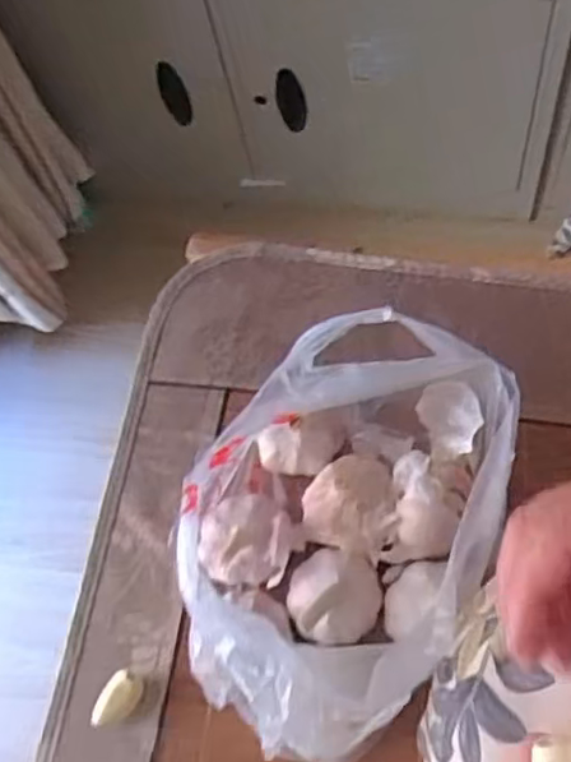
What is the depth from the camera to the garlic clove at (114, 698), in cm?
42.7
